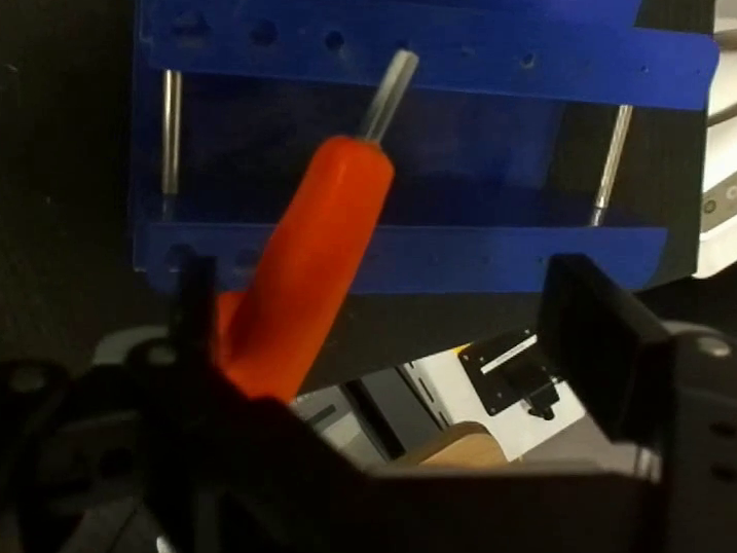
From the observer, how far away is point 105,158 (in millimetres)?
286

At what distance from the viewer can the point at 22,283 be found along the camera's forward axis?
0.295 meters

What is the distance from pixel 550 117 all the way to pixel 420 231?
108 millimetres

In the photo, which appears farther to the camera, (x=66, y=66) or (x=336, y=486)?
(x=66, y=66)

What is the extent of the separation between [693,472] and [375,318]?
0.268 metres

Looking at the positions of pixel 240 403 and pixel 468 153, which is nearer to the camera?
pixel 240 403

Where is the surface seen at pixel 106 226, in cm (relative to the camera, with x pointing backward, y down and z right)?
(-29.7, -2.0, -10.7)

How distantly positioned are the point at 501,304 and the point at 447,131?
9.8 centimetres

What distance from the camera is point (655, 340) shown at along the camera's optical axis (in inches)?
5.34

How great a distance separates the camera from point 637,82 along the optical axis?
0.267 metres

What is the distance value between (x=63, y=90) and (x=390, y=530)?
24.7 centimetres

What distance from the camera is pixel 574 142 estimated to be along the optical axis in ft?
1.137

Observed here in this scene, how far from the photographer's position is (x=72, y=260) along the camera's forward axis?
29.8 centimetres

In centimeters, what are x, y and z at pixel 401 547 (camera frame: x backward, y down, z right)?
(-7.3, 2.6, 0.3)

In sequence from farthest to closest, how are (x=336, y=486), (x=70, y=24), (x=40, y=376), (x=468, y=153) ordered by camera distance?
(x=468, y=153) → (x=70, y=24) → (x=40, y=376) → (x=336, y=486)

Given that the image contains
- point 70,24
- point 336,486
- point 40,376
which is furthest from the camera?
point 70,24

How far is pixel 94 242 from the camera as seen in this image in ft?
0.976

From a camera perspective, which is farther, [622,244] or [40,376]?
[622,244]

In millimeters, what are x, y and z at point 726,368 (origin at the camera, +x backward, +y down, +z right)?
(-123, 14, 53)

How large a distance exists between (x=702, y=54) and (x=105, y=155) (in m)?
0.216

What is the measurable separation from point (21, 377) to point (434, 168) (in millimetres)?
241

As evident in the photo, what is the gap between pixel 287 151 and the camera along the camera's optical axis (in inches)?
11.77

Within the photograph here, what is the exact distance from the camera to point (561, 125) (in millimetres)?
340
